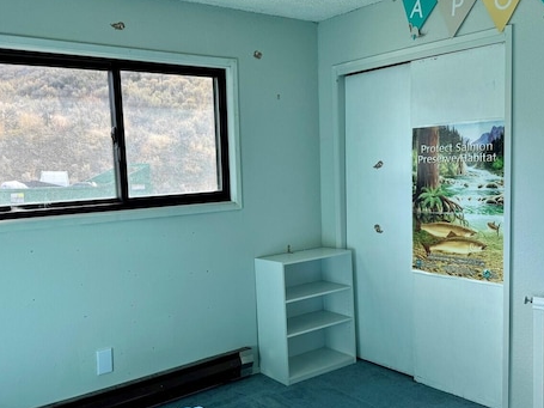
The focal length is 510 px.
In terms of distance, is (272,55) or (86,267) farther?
(272,55)

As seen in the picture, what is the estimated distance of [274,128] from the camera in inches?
138

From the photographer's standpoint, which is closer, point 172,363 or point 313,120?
point 172,363

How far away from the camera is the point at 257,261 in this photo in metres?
3.43

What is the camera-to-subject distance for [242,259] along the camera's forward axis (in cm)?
338

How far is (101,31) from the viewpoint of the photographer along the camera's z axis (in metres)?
2.76

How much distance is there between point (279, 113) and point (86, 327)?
73.1 inches

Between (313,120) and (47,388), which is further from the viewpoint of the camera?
(313,120)

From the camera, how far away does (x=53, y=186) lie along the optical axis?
2684 mm

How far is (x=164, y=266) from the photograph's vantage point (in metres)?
3.03

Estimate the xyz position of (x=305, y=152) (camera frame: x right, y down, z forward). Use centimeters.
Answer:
(24, -37, 369)

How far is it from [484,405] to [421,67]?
1984mm

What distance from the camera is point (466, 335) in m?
3.00

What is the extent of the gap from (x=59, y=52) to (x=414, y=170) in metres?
2.16

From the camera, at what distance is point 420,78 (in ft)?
10.3

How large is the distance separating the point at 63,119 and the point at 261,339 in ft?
6.19

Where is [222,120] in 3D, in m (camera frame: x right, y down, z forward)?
(-0.32, -0.55, 3.33)

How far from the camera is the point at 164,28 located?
3.00 m

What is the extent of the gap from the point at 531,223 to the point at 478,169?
42 cm

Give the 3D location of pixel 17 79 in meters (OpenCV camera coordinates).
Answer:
(-1.30, -0.64, 2.55)

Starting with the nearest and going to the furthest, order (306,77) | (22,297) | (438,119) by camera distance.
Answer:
(22,297), (438,119), (306,77)

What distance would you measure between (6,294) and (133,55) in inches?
57.4

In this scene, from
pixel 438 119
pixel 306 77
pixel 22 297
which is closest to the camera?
pixel 22 297
